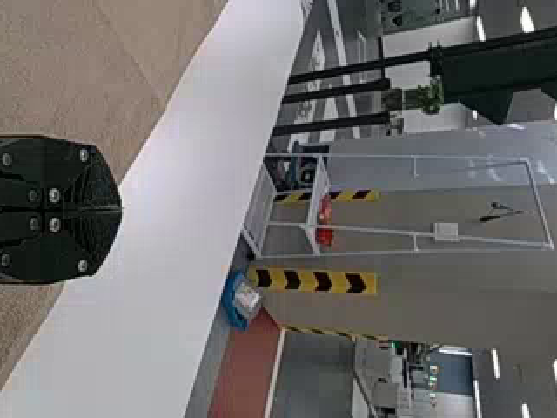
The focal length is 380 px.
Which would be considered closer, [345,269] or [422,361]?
[345,269]

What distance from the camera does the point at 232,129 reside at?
1.718 feet

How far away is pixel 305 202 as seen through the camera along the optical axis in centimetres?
266.6

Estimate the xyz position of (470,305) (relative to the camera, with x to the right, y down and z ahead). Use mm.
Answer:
(1024, 517, 2104)

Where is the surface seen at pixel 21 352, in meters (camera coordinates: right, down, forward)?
(-0.154, 0.086, 0.213)

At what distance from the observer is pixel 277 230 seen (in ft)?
8.397

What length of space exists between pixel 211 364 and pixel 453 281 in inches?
53.27

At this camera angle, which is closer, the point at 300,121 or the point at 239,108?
the point at 239,108

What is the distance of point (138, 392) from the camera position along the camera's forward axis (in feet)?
1.080

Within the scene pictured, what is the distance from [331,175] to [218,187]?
2.357 metres

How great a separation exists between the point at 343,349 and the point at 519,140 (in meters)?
3.960

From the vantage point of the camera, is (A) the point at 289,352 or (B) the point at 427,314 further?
(A) the point at 289,352

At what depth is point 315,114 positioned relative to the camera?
14.248ft

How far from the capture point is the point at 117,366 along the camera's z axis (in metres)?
0.307

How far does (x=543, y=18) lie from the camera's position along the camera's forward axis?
637.1 centimetres

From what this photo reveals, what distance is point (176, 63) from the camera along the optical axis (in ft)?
1.228

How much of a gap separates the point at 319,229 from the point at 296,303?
612mm

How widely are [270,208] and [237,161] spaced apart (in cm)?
214.9

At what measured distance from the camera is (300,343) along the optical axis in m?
3.602

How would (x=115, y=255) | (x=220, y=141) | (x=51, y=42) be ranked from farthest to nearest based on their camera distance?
(x=220, y=141) > (x=115, y=255) > (x=51, y=42)

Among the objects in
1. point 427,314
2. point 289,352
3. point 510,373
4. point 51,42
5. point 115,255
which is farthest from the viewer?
point 510,373

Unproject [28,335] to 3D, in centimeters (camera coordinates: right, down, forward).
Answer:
(-15.2, 7.7, 21.6)

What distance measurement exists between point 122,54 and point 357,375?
23.317ft
